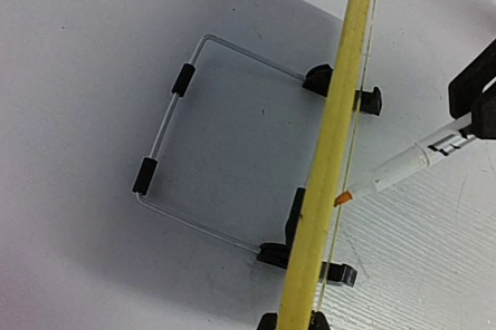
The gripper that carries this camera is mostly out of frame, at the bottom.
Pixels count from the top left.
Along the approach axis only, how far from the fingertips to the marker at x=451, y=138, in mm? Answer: Approximately 53 mm.
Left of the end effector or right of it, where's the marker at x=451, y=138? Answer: I'd say right.
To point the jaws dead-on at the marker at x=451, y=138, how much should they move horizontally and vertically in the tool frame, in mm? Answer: Go 55 mm right and 30 mm up.
